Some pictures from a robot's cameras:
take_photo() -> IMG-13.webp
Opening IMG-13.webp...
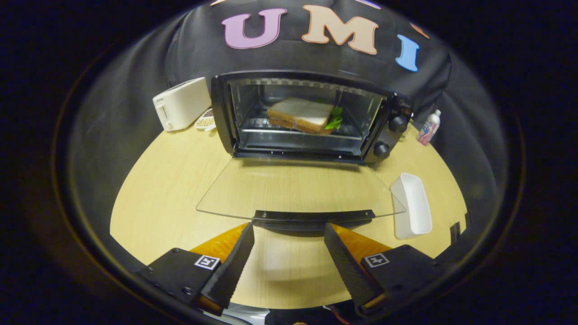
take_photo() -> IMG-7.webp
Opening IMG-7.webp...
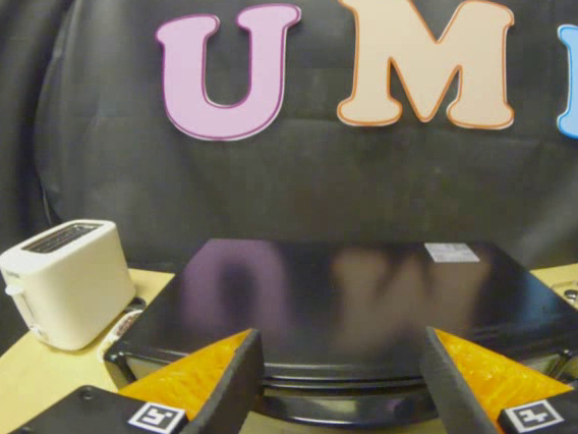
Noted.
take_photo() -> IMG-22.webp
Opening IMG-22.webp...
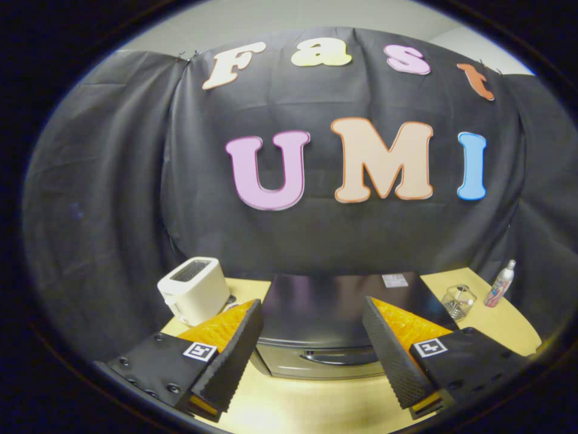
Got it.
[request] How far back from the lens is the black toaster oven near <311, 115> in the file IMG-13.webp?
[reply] 241 mm
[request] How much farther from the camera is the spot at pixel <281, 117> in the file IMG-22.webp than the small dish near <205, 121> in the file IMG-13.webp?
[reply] 235 mm
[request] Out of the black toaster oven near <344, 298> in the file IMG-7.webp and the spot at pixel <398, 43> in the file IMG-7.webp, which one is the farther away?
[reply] the spot at pixel <398, 43> in the file IMG-7.webp
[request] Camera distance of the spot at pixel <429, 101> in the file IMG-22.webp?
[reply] 461 mm
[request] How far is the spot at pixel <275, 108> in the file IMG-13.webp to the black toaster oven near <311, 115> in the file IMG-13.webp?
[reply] 68 mm
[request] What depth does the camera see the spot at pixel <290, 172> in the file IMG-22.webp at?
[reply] 641 mm
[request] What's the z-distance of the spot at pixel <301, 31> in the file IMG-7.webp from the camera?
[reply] 525 mm
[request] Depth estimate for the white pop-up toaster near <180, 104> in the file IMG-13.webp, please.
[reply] 303 mm
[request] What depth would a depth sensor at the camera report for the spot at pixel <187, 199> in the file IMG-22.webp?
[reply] 740 mm
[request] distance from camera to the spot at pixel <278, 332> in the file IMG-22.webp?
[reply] 240 mm
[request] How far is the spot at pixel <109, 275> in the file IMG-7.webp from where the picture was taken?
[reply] 462 mm
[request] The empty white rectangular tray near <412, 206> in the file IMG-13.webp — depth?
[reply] 241 mm
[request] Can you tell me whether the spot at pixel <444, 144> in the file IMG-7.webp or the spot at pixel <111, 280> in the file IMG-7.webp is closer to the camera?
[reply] the spot at pixel <111, 280> in the file IMG-7.webp
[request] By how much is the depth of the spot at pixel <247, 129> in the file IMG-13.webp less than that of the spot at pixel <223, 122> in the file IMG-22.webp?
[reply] 390 mm
